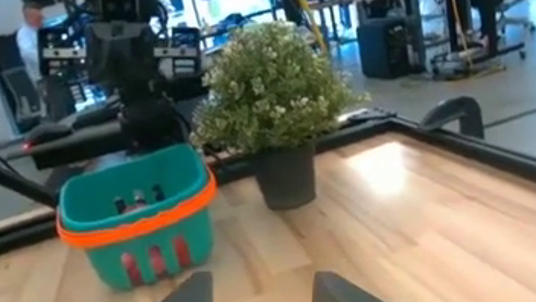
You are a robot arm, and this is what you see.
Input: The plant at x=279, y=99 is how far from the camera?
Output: 526 mm.
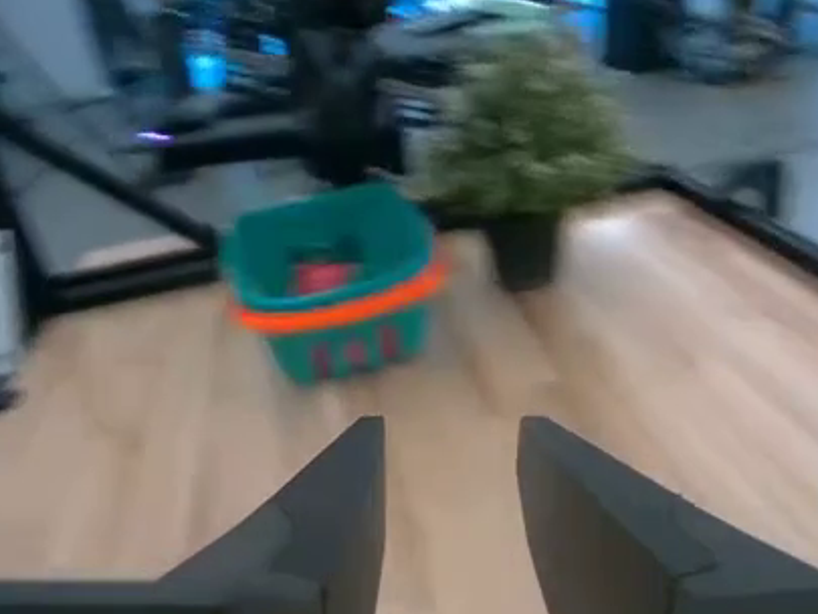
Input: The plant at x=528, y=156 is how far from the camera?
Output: 500 mm.
